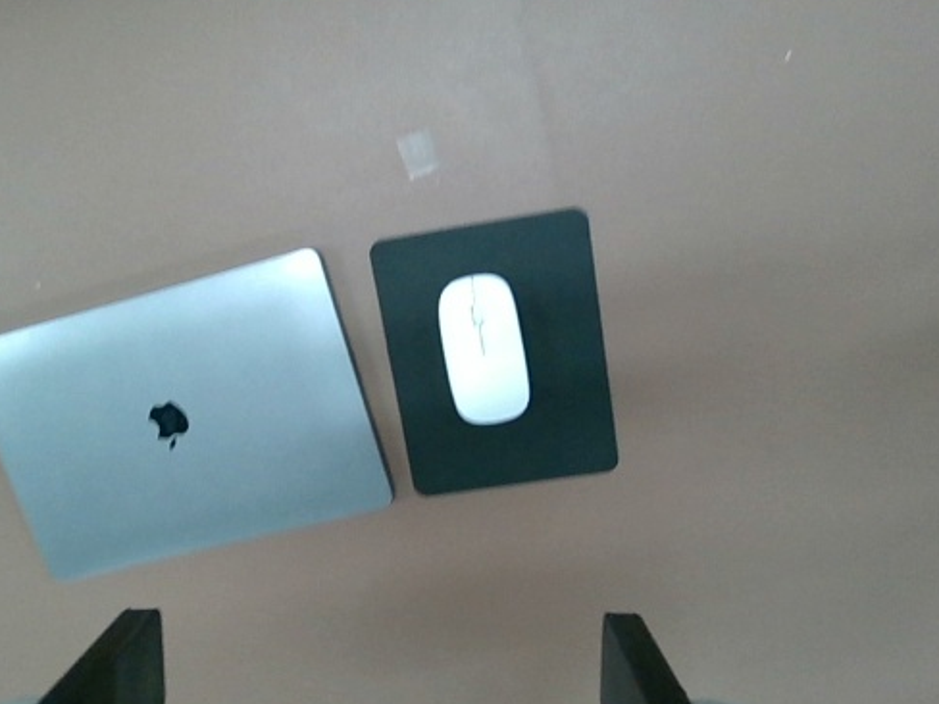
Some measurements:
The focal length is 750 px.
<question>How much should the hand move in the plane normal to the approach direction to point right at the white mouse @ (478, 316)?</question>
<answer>right by 4.5 cm, up by 5.1 cm</answer>
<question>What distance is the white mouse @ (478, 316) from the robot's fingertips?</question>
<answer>41.2 cm</answer>
